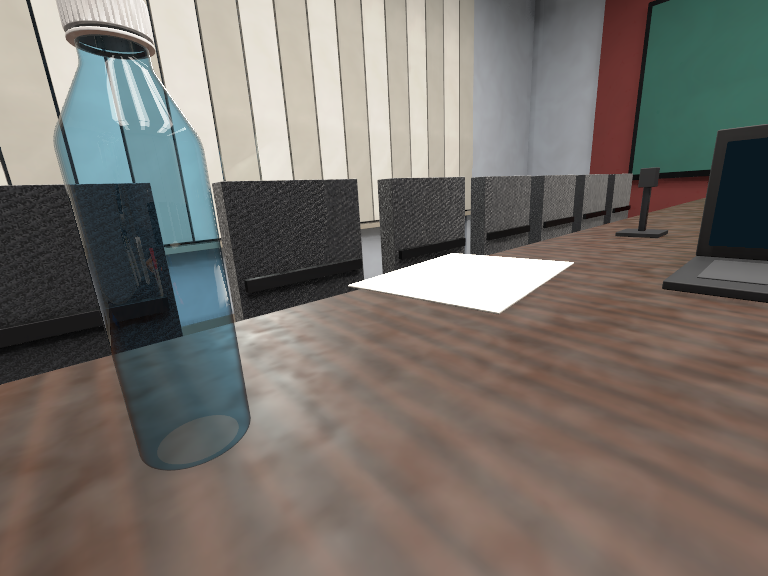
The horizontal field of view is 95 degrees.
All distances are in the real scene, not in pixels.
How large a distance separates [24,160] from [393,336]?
7.725 feet

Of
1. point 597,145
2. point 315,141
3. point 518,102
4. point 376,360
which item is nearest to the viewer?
point 376,360

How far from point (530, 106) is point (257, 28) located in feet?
12.429

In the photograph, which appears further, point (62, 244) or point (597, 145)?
point (597, 145)

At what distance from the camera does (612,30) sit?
3862 millimetres

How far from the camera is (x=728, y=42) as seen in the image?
124.80 inches

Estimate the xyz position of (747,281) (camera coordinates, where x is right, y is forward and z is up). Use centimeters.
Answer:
(47.5, 45.9, 0.8)

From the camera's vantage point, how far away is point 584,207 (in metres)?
2.693

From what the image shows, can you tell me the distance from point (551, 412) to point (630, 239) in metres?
0.896

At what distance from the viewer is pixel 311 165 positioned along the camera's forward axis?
275.3cm

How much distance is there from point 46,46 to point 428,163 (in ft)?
9.290

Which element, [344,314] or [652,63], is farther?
[652,63]

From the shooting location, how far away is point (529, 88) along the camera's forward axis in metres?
4.676

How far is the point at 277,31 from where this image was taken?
2432 millimetres

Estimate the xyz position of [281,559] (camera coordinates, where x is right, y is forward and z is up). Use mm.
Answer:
(-45, 153, -118)

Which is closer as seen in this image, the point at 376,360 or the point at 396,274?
the point at 376,360

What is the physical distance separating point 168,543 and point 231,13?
291.2 centimetres

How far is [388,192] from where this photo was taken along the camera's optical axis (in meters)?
1.424

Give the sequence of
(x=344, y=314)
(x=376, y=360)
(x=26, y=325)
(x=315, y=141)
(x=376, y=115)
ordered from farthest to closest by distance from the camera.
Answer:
(x=376, y=115), (x=315, y=141), (x=26, y=325), (x=344, y=314), (x=376, y=360)

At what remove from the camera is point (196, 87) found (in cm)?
216.8

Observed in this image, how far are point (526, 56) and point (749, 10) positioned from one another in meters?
2.067

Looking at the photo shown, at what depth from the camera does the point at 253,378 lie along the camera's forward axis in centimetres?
31.0

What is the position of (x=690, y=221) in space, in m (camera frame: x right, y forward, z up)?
(1.076, 1.232, 0.233)
